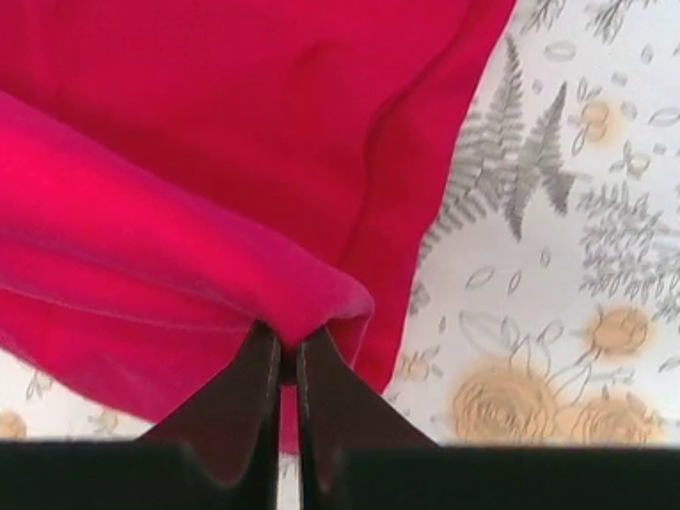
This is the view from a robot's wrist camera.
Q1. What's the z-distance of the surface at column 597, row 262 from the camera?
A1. Approx. 27.3 cm.

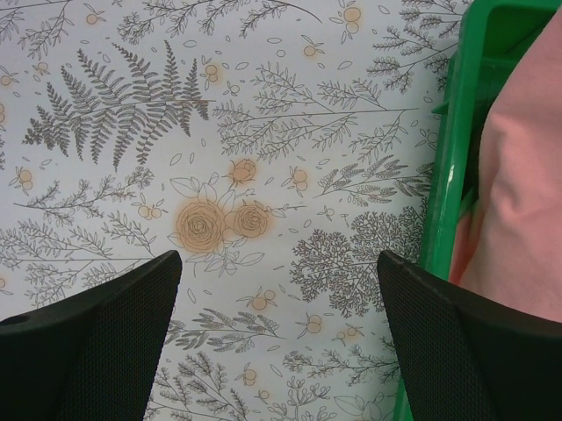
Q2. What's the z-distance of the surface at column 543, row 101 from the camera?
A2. Approx. 15.4 cm.

